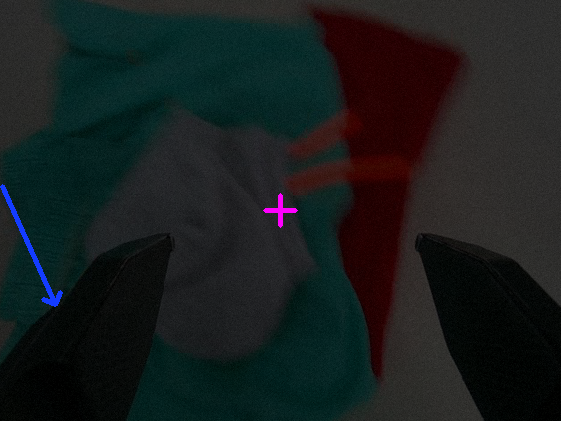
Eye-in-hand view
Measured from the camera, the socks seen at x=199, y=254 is 14.8cm away.
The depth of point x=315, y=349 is 15.4cm.
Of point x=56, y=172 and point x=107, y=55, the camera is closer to point x=56, y=172.
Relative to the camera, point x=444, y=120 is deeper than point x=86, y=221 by 3.0cm.
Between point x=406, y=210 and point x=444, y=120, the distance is 6.5cm.
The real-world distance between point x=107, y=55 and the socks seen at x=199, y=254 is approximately 16.1cm.
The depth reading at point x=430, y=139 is 20.4cm.
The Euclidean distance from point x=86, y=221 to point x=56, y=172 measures 3.6cm.
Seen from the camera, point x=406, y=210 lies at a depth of 19.0cm.
